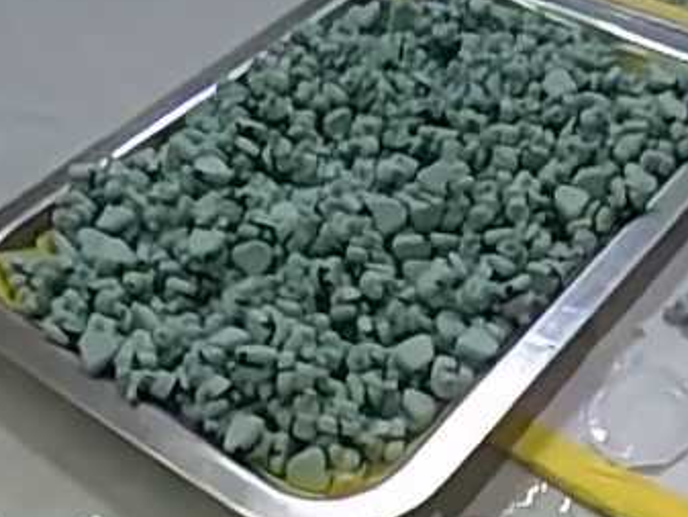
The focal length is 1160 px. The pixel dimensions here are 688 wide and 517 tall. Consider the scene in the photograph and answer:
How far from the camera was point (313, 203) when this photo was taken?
39.5 centimetres

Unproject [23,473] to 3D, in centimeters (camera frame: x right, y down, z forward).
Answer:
(-9.6, 6.5, 35.8)

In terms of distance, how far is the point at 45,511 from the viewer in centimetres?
34.8

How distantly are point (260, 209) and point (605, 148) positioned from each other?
4.79 inches

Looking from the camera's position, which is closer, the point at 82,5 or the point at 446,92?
the point at 446,92

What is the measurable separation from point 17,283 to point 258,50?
0.137 meters

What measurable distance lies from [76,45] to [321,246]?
0.644 ft

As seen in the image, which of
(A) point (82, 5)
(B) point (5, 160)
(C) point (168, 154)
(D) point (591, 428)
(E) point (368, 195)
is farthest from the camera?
(A) point (82, 5)

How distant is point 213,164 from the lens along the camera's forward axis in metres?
0.405

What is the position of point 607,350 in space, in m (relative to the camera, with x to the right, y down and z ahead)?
(0.085, 0.030, 0.366)

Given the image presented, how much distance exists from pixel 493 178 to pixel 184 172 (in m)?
0.107

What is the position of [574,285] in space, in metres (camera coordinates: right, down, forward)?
(0.073, 0.008, 0.363)

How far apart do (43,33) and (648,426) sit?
1.067ft

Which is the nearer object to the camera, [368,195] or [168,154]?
[368,195]

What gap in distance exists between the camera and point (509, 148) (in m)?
0.395

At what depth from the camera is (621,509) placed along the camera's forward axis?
12.80 inches

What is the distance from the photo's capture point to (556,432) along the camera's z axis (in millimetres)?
338

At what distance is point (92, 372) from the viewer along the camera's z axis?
1.172 ft

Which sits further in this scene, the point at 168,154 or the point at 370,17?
the point at 370,17

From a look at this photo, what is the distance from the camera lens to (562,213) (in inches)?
15.15

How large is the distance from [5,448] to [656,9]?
311 millimetres

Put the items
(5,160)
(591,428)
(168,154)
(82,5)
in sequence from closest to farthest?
(591,428)
(168,154)
(5,160)
(82,5)

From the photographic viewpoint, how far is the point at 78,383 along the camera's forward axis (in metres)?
0.355
